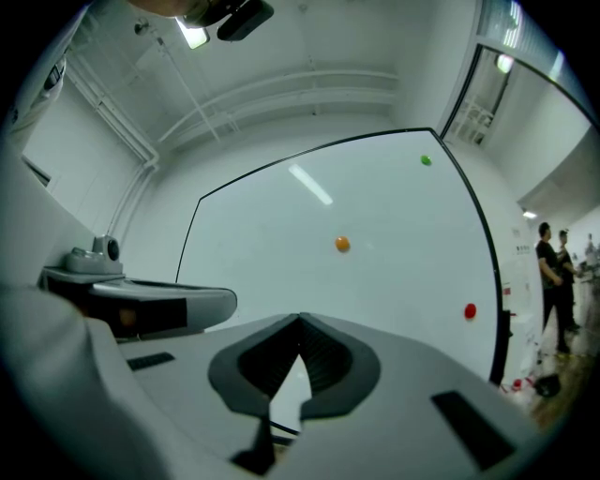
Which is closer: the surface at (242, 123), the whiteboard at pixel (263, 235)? The whiteboard at pixel (263, 235)
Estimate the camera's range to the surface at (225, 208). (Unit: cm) 58.5 cm
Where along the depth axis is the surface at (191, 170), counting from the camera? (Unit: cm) 163.2 cm
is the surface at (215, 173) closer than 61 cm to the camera No
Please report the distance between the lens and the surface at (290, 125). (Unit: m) 1.610 m
